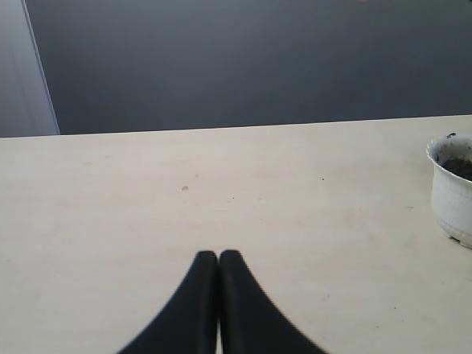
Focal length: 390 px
I need to move sideways to line up with the white scalloped pot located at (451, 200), and the move is 10 inches to the right.
Moving straight along its axis, the tool tip reaches the level of the white scalloped pot after 11 inches.
